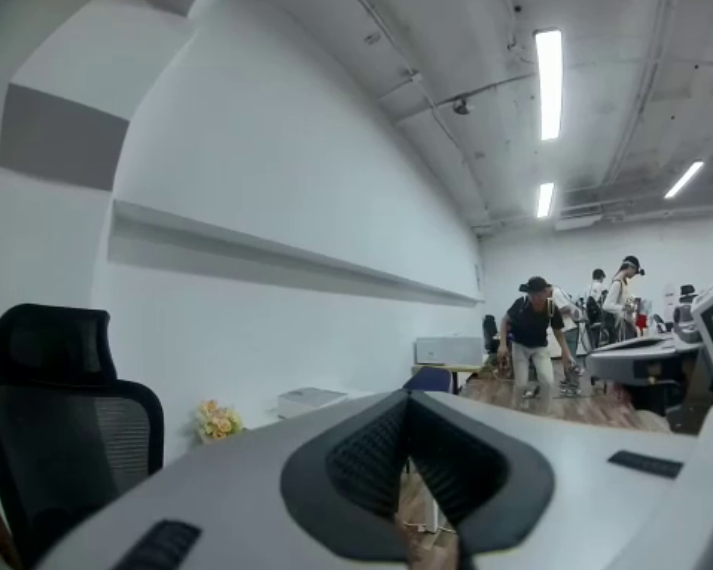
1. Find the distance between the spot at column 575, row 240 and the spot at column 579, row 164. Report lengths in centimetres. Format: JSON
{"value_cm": 208.7}
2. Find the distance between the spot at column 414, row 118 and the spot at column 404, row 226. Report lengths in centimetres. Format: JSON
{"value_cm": 113.3}
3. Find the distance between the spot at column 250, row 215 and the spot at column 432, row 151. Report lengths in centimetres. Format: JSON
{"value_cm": 237.8}
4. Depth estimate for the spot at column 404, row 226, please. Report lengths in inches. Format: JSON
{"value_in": 71.1}
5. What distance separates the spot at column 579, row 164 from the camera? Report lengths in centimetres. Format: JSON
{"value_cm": 216.2}
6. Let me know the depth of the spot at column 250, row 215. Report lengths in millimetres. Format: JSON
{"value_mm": 839}
